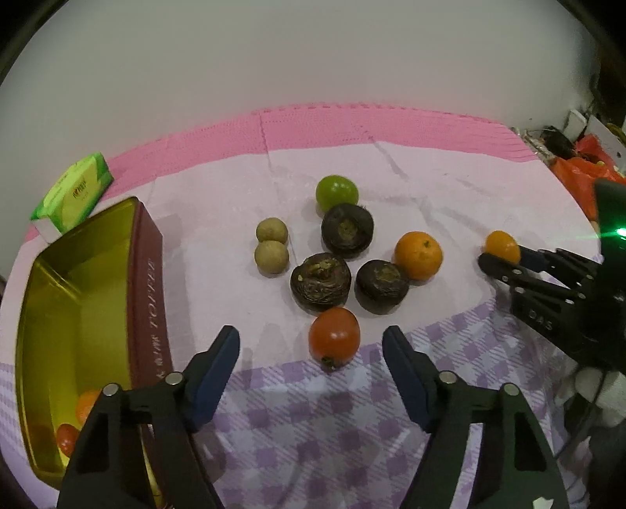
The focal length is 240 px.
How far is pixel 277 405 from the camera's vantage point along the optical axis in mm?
125

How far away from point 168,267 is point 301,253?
0.380 ft

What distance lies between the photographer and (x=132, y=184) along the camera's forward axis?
10.10 inches

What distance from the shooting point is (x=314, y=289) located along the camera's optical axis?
5.90 inches

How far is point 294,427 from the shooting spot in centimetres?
11.8

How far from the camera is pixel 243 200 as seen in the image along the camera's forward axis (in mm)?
224

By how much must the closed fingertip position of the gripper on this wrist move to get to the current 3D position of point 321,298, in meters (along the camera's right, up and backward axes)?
(0.006, 0.014, -0.018)

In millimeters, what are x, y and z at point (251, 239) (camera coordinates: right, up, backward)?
(-50, 21, -196)

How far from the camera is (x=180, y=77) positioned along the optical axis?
0.831 feet

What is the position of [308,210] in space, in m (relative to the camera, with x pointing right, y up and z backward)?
(-0.003, 0.050, -0.216)

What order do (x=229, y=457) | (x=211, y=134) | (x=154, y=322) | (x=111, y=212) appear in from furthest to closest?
(x=211, y=134) → (x=111, y=212) → (x=154, y=322) → (x=229, y=457)

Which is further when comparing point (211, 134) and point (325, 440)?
point (211, 134)

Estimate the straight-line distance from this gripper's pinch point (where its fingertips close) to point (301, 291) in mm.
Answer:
28

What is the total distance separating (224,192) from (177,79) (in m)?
0.254

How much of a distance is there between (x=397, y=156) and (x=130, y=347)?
321 millimetres

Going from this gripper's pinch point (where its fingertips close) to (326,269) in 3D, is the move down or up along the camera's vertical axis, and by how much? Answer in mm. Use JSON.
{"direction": "up", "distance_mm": 32}

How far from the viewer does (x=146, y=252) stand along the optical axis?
15.6 centimetres

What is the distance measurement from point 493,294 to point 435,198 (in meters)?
0.116

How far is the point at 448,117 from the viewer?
375 millimetres

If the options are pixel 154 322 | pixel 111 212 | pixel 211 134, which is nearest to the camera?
pixel 154 322

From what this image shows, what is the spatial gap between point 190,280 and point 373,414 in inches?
6.42

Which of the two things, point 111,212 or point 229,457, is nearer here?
point 229,457

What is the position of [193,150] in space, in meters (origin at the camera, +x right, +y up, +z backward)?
(-0.169, 0.164, -0.287)

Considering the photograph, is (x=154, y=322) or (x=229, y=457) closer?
(x=229, y=457)

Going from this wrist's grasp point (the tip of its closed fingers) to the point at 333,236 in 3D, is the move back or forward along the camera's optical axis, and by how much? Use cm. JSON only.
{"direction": "forward", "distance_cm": 4.4}

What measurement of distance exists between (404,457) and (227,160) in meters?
0.336

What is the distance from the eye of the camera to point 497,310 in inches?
6.08
